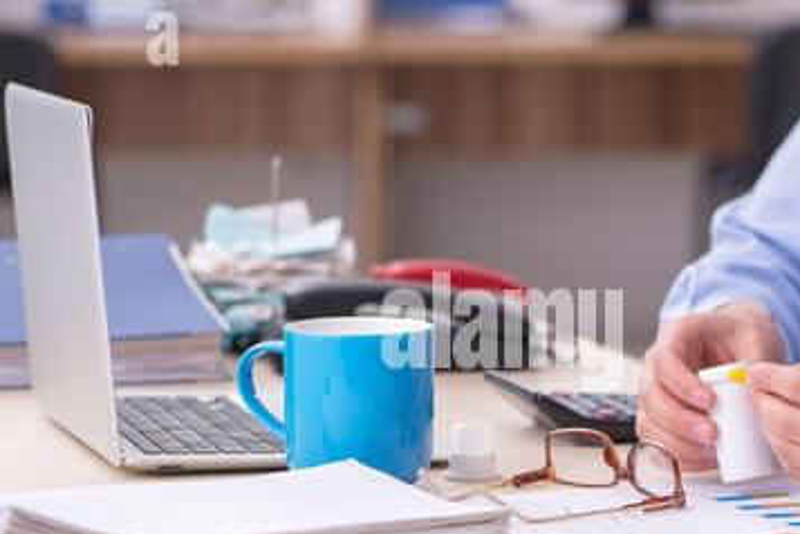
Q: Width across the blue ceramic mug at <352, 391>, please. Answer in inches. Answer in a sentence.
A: From the image, the width of the blue ceramic mug at <352, 391> is estimated at 4.5 in.
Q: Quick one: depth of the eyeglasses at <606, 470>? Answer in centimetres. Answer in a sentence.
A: The eyeglasses at <606, 470> lies at roughly 166.9 cm from the camera.
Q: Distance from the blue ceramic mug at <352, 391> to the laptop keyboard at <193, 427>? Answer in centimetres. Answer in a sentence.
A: The distance from the laptop keyboard at <193, 427> to the blue ceramic mug at <352, 391> is 22.0 cm.
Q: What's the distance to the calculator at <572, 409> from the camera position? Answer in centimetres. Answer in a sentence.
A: The estimated depth of the calculator at <572, 409> from the camera is 177.5 cm.
